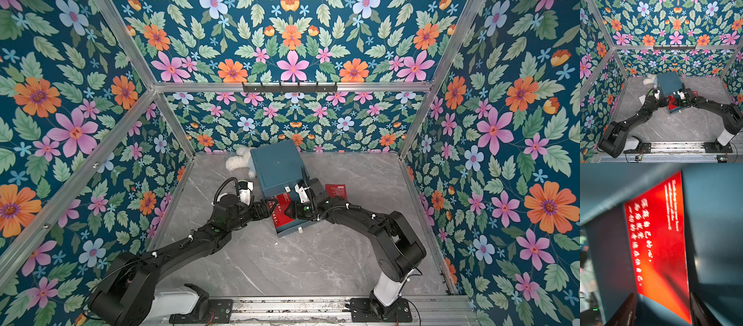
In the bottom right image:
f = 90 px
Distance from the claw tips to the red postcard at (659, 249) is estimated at 0.048 m.
